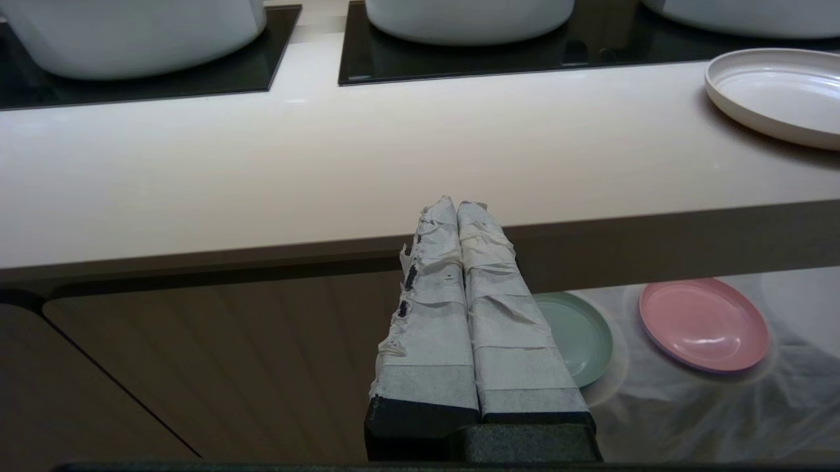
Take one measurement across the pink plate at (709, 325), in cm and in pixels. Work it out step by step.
True span ≈ 19.9 cm
Opposite edges: (647, 331), (764, 321)
Apparent span = √((764 - 647)² + (331 - 321)²) = 117 px
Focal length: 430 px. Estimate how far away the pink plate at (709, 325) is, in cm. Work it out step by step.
Distance from the camera = focal length × true span / apparent span = 430 × 19.9 / 117 = 73.1 cm
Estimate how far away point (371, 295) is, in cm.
36.8
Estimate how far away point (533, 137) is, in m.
0.42
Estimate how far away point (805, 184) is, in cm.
35.0
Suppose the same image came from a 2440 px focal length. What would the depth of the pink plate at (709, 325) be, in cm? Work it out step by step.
Distance from the camera = focal length × true span / apparent span = 2440 × 19.9 / 117 = 415.0 cm
